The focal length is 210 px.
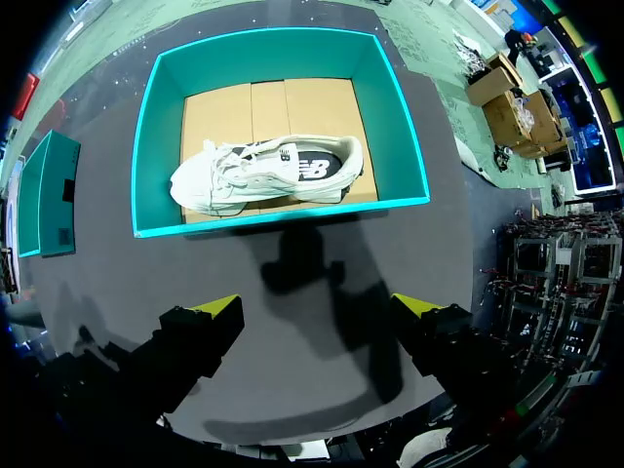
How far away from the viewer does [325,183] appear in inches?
10.25

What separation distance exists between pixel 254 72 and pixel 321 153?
0.218m

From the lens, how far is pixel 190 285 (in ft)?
1.015

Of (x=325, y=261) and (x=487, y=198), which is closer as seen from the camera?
(x=325, y=261)

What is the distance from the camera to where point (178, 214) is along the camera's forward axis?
0.978 feet

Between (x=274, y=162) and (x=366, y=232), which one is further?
(x=366, y=232)

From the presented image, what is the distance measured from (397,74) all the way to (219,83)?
1.381 ft

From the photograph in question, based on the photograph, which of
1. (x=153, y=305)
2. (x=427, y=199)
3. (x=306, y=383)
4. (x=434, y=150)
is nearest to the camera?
(x=427, y=199)

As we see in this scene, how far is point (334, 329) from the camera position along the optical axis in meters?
0.350

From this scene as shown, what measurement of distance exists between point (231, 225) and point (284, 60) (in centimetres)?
31.2

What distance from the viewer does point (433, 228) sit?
39.2cm

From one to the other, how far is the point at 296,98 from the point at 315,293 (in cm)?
36.3

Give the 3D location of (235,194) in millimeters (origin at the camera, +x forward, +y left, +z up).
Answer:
(252, 105, 39)

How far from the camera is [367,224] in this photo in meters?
0.365

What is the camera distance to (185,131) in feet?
1.003

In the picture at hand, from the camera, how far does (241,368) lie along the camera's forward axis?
0.316 meters

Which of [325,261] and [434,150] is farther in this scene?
[434,150]

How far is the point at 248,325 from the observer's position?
1.061 ft

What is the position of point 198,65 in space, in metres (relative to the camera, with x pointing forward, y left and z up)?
(0.235, 0.206, 0.277)

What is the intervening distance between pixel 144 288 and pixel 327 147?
427mm

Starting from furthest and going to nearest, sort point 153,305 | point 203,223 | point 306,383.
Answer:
1. point 306,383
2. point 153,305
3. point 203,223

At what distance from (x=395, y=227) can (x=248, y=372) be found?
1.354 feet

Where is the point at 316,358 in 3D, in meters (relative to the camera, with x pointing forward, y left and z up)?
(0.342, 0.000, -0.261)
